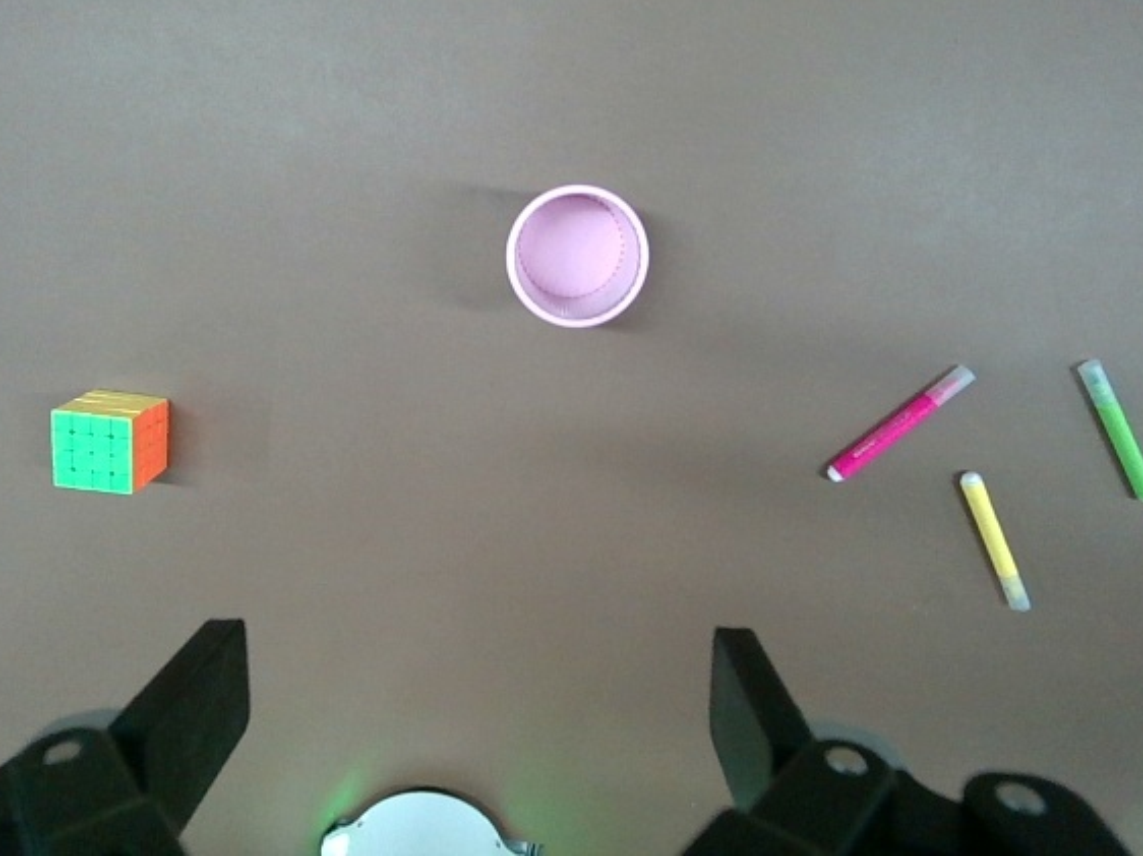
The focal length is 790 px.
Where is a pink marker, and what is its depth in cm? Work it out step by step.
Pixel: (922, 407)
Edge pixels: (830, 479), (968, 368)
Size in pixels = sqrt((968 - 830)**2 + (479 - 368)**2) = 177 px
Physical size ~ 13.7 cm
Depth = focal length * physical size / size in pixels = 790 * 13.7 / 177 = 61.1 cm
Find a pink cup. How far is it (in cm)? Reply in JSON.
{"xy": [578, 247], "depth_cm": 59.3}
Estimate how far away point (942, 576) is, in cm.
65.9
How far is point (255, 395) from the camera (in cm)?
62.5
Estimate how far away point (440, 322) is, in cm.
61.1
